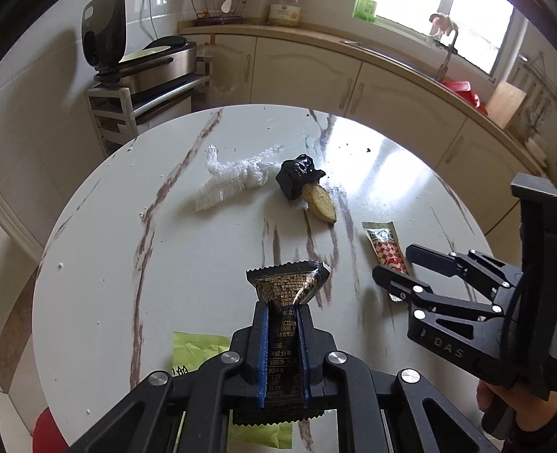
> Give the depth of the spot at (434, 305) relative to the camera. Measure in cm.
14.3 cm
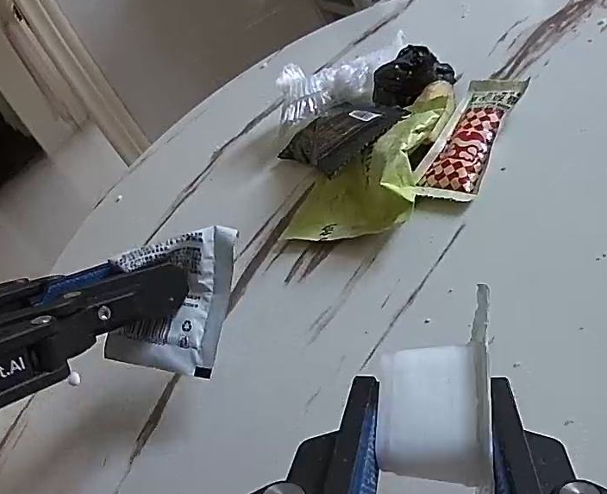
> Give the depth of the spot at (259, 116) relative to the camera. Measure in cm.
39.9 cm
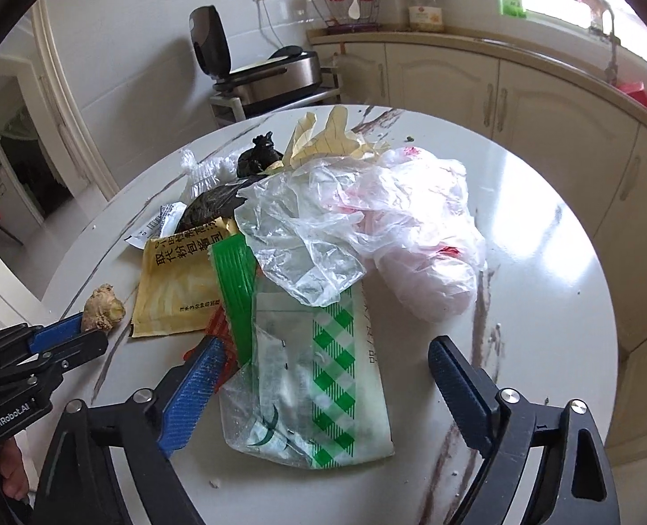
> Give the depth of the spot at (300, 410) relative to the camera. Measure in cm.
9.1 cm
